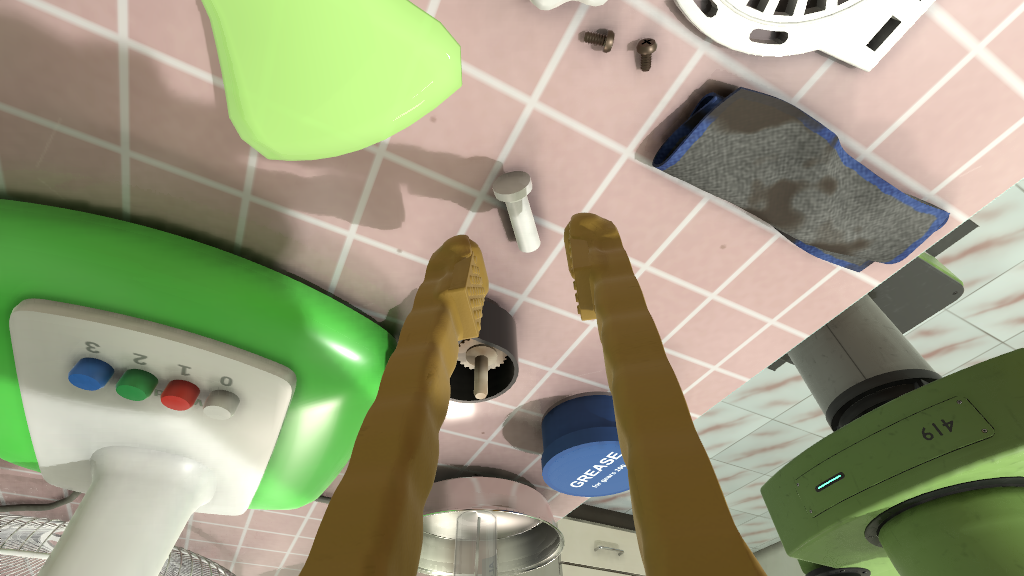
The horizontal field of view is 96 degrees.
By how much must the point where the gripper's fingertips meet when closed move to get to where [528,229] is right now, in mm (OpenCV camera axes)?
(3, -16, 43)

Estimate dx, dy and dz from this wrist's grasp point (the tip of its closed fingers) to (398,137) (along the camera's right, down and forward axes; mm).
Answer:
(-53, -53, 24)

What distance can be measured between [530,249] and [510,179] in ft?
0.121

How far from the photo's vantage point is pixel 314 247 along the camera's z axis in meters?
0.233

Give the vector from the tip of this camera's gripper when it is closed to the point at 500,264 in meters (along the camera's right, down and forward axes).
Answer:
(-0.011, -0.002, 0.071)

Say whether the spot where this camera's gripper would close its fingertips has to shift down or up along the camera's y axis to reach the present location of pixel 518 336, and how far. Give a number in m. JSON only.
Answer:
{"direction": "down", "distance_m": 0.040}

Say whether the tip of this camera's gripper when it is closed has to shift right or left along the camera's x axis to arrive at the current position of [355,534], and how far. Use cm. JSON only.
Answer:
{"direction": "left", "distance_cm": 2.8}

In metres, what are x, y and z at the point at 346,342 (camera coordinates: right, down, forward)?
(-0.086, 0.028, 0.243)

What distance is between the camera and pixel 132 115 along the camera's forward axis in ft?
0.615

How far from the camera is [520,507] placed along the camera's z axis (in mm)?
358

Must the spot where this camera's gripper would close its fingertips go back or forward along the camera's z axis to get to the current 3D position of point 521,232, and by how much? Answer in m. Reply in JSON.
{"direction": "forward", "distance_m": 0.044}

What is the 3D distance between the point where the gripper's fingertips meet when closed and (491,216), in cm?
5.8

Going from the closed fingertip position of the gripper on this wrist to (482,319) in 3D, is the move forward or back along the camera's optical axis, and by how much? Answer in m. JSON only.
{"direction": "forward", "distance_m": 0.066}

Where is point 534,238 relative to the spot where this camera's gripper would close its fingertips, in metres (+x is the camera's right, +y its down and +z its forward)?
(0.006, -0.013, 0.048)

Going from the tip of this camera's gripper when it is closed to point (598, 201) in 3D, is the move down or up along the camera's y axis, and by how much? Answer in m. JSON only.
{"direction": "up", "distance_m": 0.030}

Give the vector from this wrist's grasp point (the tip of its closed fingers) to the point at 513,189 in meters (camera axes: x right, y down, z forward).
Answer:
(-0.004, -0.031, 0.026)

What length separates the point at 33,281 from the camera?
0.198 metres

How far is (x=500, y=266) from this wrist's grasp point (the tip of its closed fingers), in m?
0.073
